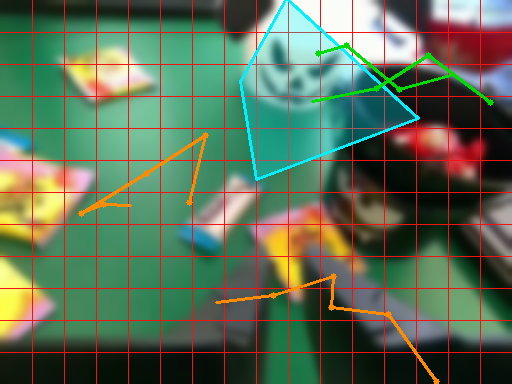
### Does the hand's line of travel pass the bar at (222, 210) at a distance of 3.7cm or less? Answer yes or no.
no

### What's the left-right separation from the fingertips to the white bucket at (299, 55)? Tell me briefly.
Maybe 3.5cm to the right.

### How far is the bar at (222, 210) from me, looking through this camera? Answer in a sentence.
I'd say 31.5cm.

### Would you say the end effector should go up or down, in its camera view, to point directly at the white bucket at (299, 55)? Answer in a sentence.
Nudge it up.

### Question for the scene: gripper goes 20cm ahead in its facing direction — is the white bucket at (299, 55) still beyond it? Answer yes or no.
yes

